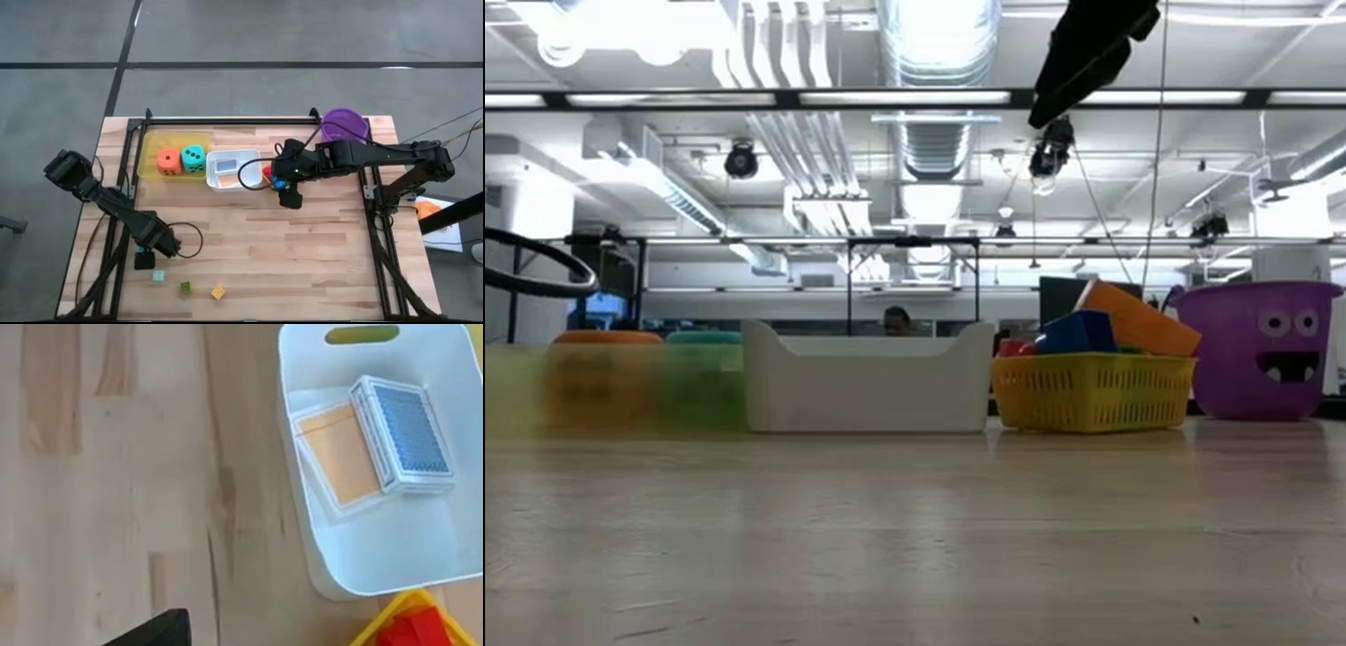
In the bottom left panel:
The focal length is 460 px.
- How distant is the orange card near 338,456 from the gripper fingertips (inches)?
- From the end effector fingertips to the orange card near 338,456 it is 10.0 inches.
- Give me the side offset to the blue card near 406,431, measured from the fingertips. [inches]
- The left-right offset of the blue card near 406,431 with respect to the end effector is 2.5 inches to the right.
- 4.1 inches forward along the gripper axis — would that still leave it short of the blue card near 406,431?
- yes
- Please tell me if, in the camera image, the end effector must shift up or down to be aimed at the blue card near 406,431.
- To be aimed dead at the blue card near 406,431, I should move in my camera view up.
